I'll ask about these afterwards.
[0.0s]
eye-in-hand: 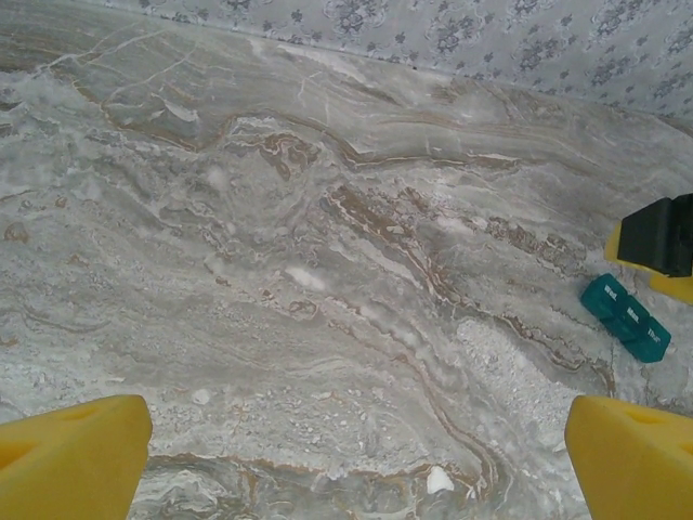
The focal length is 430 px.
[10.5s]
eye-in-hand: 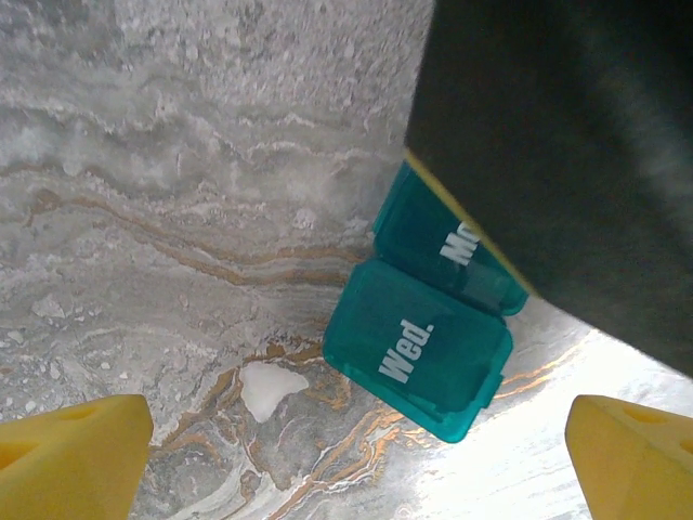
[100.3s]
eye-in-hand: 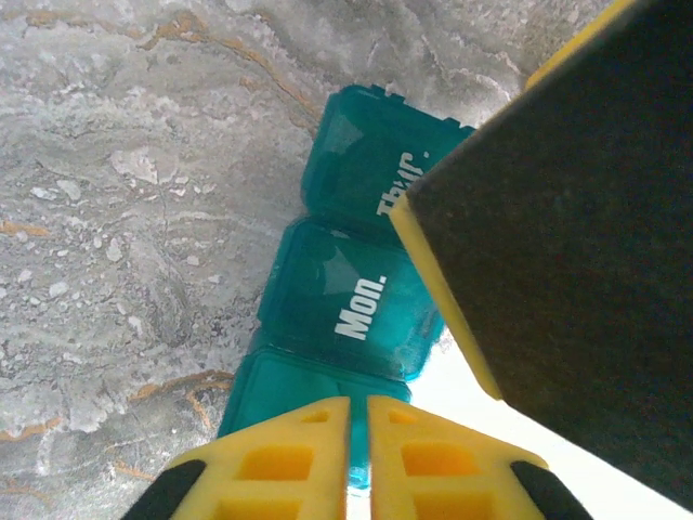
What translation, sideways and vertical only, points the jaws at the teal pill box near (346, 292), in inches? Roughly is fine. 0 inches to the left, 1 inch up.
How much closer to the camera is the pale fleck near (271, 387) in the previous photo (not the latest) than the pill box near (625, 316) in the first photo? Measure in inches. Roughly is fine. 10 inches.
